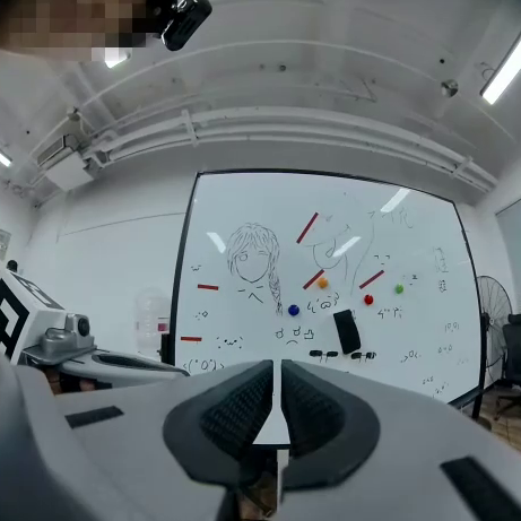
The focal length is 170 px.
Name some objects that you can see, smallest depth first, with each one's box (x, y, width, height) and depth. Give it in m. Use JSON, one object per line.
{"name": "black whiteboard eraser", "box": [333, 310, 28, 45], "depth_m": 0.413}
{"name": "whiteboard", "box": [171, 172, 310, 230], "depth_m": 0.481}
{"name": "clear plastic water jug", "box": [134, 287, 37, 72], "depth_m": 1.094}

